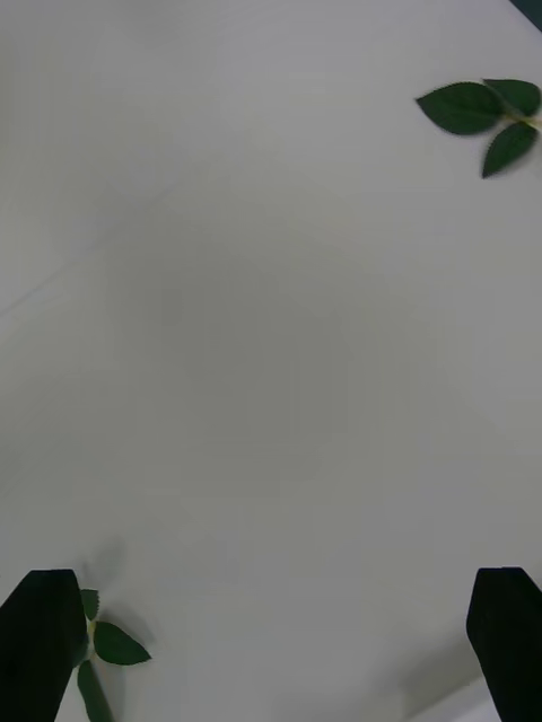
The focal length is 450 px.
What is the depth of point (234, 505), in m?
0.396
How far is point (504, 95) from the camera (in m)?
0.396
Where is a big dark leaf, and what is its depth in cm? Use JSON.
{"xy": [460, 108], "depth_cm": 40.1}
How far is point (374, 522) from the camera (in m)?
0.373
